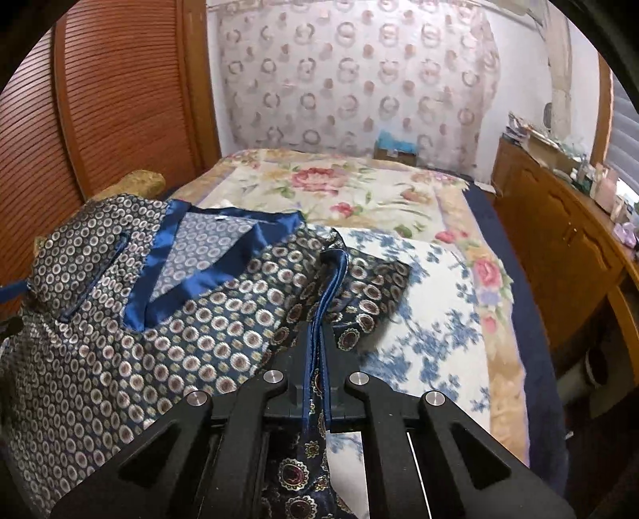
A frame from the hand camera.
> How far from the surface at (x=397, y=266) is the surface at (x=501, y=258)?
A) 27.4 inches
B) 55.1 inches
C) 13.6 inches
A
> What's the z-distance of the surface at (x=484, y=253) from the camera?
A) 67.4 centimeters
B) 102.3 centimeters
A
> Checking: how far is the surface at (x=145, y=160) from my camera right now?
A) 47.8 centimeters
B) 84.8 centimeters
B
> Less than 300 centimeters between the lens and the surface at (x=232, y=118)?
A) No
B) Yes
B
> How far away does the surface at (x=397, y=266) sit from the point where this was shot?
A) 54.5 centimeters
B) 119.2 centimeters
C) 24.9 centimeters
C
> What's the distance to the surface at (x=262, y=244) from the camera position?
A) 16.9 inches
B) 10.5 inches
B
